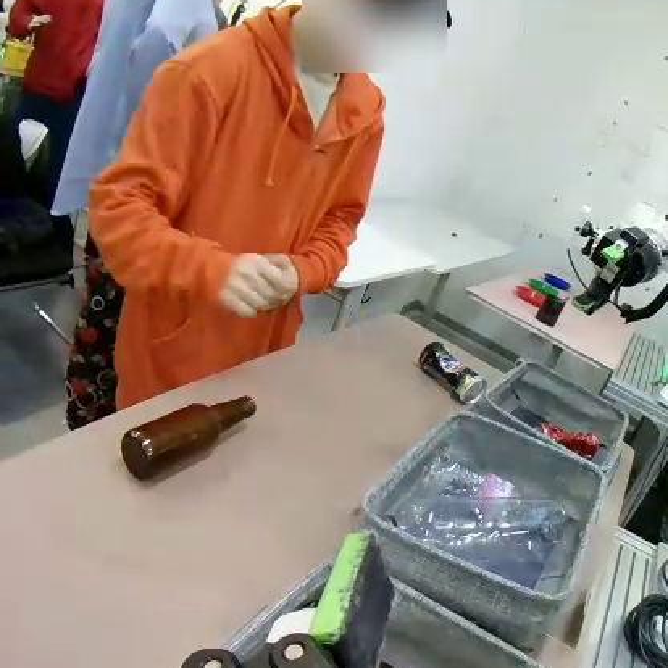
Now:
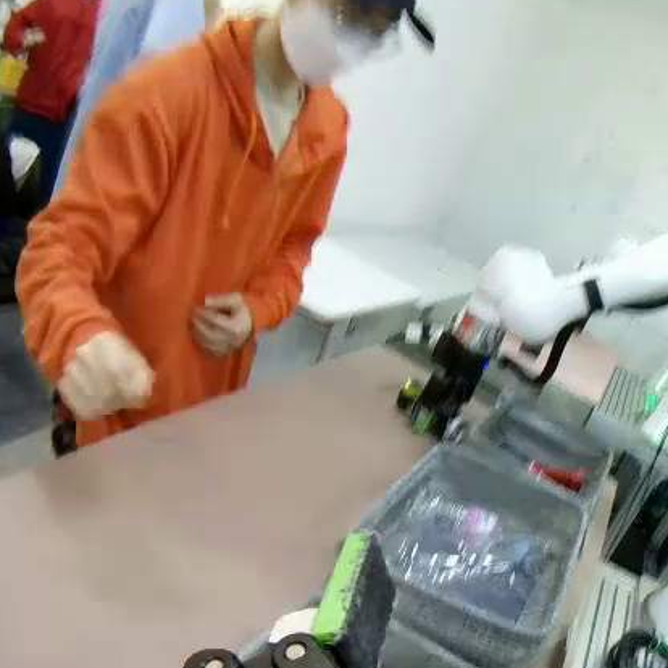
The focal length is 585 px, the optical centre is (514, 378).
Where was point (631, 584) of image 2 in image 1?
[649, 550]
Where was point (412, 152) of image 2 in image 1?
[425, 120]
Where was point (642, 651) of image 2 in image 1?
[660, 617]
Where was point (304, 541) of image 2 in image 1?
[320, 508]
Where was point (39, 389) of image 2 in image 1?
[52, 366]
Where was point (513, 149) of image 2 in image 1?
[527, 116]
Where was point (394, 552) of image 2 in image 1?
[410, 518]
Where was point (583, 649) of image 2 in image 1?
[601, 614]
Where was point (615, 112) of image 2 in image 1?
[629, 78]
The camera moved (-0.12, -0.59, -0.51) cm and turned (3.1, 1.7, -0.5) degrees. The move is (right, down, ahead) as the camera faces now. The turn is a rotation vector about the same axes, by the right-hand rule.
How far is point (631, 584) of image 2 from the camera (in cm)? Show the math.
Match in image 1: (649, 550)
Lens distortion: too large to triangulate
Estimated depth ~ 111.6 cm
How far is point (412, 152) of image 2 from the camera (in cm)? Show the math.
Match in image 1: (425, 120)
Lens distortion: too large to triangulate
Estimated depth ~ 259.2 cm
